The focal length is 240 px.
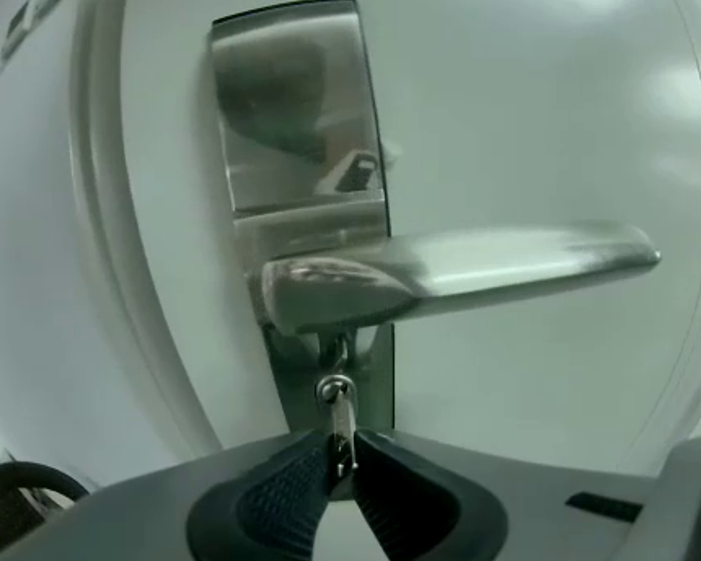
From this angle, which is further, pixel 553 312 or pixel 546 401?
pixel 546 401

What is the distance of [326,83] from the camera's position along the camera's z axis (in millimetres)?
89

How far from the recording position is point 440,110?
0.104m

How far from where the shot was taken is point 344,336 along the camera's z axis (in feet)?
0.368

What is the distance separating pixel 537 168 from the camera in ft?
0.370

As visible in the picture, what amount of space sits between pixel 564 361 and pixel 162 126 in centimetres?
28.9

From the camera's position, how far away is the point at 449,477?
5.5 cm

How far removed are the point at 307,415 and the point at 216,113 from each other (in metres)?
0.163

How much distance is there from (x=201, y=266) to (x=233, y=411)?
92 mm

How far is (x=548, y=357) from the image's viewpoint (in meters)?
0.143

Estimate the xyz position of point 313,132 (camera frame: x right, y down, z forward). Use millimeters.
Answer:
(-14, -60, 93)

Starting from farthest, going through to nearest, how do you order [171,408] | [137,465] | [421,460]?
[137,465], [171,408], [421,460]

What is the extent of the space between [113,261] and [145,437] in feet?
0.791

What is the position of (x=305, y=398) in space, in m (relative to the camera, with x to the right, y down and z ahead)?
(-0.025, 0.067, 0.128)

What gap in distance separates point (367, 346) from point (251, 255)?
0.067m

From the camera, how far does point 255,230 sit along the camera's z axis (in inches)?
3.82

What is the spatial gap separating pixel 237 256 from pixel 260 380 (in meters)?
0.070

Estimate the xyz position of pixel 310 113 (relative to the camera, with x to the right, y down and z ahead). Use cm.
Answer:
(-1.5, -6.8, 9.1)

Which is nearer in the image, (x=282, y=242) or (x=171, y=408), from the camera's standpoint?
(x=282, y=242)

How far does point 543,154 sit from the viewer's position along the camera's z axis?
0.364ft

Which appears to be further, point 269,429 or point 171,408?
point 171,408

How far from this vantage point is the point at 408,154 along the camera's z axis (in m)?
0.109

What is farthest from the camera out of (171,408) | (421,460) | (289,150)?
(171,408)
